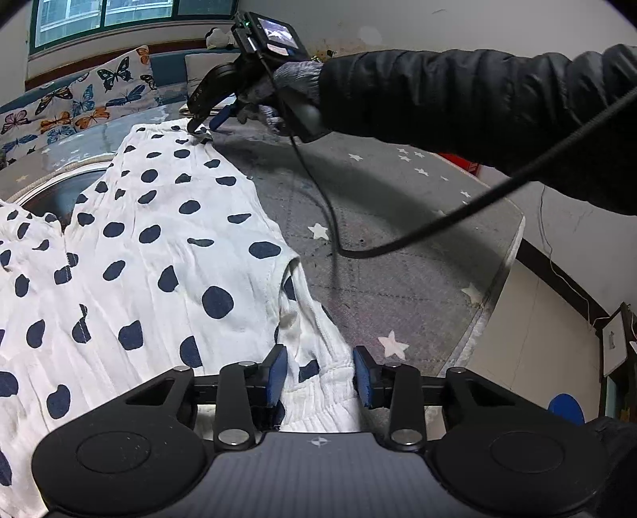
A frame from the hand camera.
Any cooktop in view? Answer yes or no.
no
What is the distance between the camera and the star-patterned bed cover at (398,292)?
approximately 21.5 centimeters
